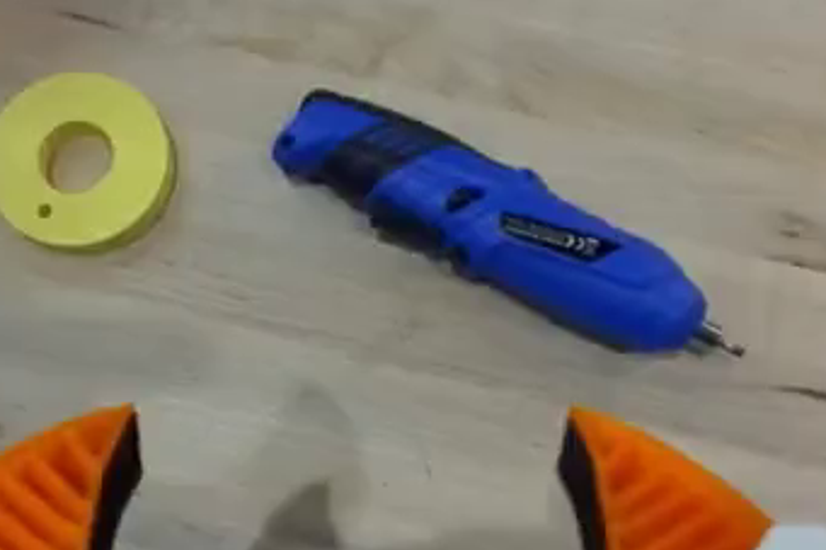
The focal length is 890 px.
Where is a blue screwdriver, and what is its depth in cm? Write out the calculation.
Position in the image: (468, 209)
Endpoints: (288, 121), (723, 334)
Span in the image = sqrt((723 - 288)^2 + (334 - 121)^2) = 484 px
Actual span: about 22.5 cm
Depth = focal length * actual span / span in the image = 890 * 22.5 / 484 = 41.4 cm
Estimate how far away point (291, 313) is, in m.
0.425
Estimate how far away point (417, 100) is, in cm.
44.2
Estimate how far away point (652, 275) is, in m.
0.376
